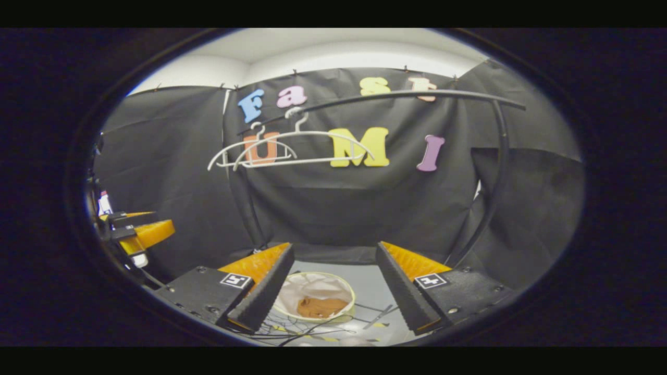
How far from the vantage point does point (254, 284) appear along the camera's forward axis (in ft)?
0.24

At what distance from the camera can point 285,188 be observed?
1009 millimetres

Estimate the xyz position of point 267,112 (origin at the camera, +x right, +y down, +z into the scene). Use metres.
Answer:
(-0.409, -0.614, 0.750)

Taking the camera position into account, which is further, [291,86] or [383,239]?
[383,239]

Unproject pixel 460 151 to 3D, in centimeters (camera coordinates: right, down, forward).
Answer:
(79.5, -34.3, 67.1)

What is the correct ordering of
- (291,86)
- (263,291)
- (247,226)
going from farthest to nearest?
(247,226)
(291,86)
(263,291)

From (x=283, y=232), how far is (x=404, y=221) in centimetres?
90.1

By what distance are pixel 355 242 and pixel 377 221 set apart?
0.28 m

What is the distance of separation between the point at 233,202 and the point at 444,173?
1406 mm

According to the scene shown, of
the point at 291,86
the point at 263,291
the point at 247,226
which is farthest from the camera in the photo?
the point at 247,226

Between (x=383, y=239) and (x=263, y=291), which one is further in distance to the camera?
(x=383, y=239)

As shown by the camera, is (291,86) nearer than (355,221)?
Yes

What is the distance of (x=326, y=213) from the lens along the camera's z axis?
3.552ft

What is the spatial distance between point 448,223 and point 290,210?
1.17m

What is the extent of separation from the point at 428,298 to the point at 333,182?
95.7 cm

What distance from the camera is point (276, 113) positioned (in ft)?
2.51

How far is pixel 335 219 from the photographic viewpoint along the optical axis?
109.8 cm

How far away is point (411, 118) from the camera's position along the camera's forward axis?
2.213ft

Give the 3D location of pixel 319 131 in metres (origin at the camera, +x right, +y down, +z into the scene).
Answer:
(-0.086, -0.456, 0.841)

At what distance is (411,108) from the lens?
640 mm

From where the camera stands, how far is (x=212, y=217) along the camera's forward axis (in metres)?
0.89

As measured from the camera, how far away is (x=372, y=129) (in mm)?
776

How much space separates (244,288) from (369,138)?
0.90 m
